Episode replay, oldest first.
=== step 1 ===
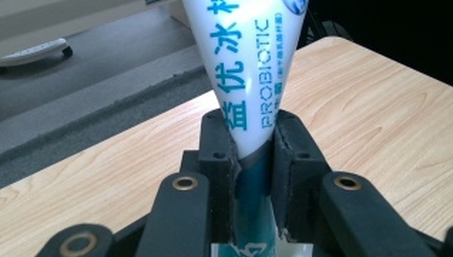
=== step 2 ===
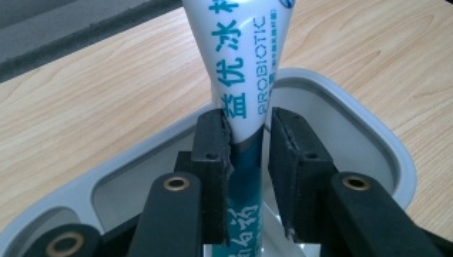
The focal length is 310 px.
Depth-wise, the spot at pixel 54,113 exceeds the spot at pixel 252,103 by 0.2 metres.
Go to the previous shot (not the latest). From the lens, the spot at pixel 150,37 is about 1.8 metres away.
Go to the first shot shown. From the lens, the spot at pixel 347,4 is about 1.4 metres away.
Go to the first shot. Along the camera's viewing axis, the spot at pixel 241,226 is 0.1 metres out.
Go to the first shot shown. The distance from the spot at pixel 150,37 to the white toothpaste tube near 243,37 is 1.8 metres.
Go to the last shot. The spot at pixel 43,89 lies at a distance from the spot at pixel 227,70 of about 0.3 metres.
